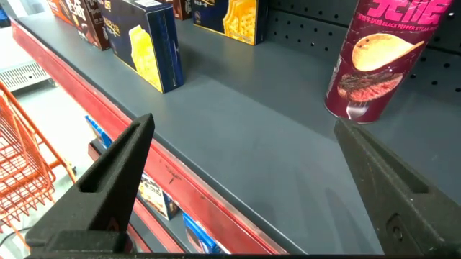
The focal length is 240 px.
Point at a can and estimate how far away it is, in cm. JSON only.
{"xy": [394, 24], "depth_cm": 22.4}
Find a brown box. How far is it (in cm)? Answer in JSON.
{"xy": [87, 19], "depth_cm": 39.9}
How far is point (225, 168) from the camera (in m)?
0.247
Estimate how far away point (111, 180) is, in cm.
7.9
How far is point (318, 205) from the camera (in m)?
0.219
